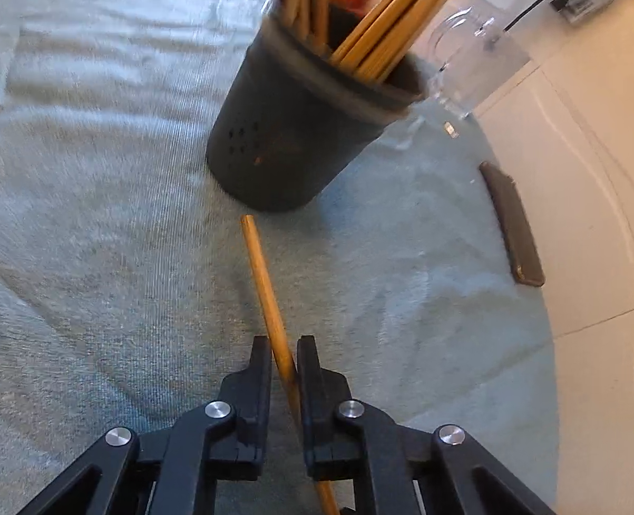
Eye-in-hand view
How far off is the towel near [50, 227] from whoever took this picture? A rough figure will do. By my estimate, the towel near [50, 227] is 115 millimetres from the camera.
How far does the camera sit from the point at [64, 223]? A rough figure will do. The point at [64, 223] is at a depth of 120 millimetres.
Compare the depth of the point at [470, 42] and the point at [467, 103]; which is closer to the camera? From the camera's viewpoint, the closer of the point at [470, 42] and the point at [467, 103] is the point at [470, 42].
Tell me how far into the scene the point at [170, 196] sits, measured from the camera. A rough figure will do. From the viewpoint of this photo, the point at [170, 196] is 155 millimetres away.
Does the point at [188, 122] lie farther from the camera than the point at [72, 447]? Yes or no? Yes.
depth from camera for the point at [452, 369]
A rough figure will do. Looking through the camera, the point at [452, 369] is about 211 millimetres away.
